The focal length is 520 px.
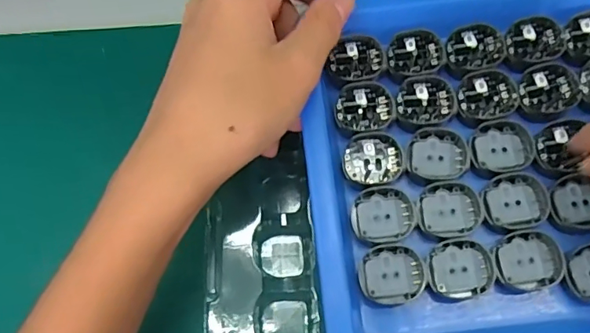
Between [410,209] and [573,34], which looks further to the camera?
[573,34]

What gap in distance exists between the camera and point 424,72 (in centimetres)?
25.4

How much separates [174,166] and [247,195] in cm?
7.2

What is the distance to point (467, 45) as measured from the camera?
0.26 meters

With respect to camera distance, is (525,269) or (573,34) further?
(573,34)

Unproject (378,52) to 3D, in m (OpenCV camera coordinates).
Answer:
(0.042, -0.057, 0.258)

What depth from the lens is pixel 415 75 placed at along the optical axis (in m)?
0.25

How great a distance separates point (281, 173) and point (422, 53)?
0.305 feet

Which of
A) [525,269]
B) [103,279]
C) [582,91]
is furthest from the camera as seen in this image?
[582,91]

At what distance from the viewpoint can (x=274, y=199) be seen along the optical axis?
257mm

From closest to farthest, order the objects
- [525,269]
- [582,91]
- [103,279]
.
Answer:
[103,279] < [525,269] < [582,91]

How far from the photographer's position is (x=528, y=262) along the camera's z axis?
0.741ft

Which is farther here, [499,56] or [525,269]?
[499,56]

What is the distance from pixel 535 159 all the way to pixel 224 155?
0.15 meters

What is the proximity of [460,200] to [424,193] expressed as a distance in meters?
0.02

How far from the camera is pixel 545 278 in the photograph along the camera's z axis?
0.736 feet

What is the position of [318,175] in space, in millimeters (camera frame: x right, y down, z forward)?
(10, 4, 226)

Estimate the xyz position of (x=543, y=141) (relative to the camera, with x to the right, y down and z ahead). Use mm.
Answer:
(116, -12, 241)

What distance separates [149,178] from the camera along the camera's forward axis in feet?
0.61

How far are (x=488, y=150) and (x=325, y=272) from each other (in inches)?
3.86

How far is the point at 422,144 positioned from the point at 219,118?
10.4cm

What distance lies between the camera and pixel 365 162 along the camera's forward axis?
0.24 meters

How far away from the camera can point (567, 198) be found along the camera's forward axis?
0.23 m
